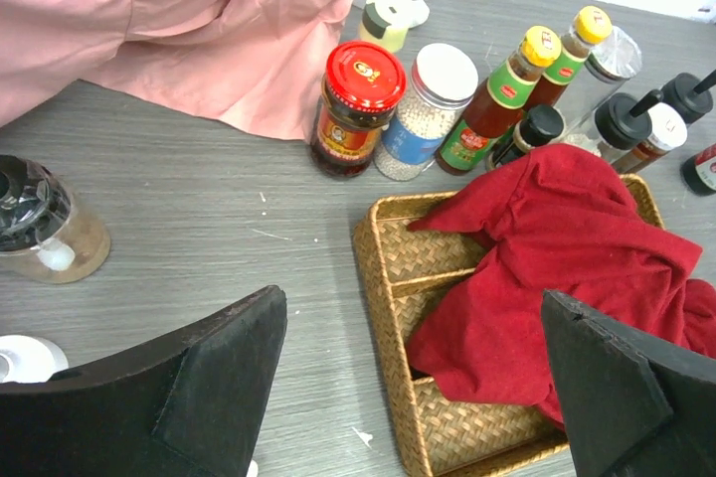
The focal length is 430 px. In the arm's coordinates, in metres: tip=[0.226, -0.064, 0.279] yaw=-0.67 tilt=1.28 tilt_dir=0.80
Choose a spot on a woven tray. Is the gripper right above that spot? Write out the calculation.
Woven tray: pixel (464, 439)
Where the gripper would land: (319, 367)
Gap right in the picture ≈ 0.142 m
Gap up in the picture ≈ -0.061 m
Picture right, in the arm's axes = (cos(yaw), sin(yaw)) = (cos(-0.67), sin(-0.67)) = (0.784, -0.621)
Picture up, in the arm's axes = (-sin(yaw), cos(yaw)) = (0.621, 0.784)
Move = gap right × picture right + gap up × picture up = 0.142 × (0.784, -0.621) + (-0.061) × (0.621, 0.784) = (0.073, -0.136) m
Goal = tip + move = (0.226, -0.064) + (0.073, -0.136) = (0.299, -0.200) m
Length of the move = √(0.073² + (-0.136)²) = 0.154 m
Lined up (within 0.02 m)? 0.154 ≥ 0.02, so no
